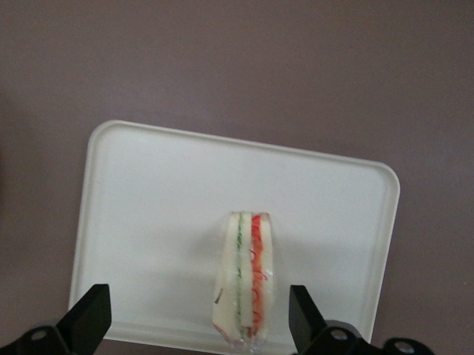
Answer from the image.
| gripper tip distance to the tray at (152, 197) | 22.5cm |
| side shift to align with the sandwich | right by 3.3cm |
| gripper approach offset of the sandwich | 15.5cm |
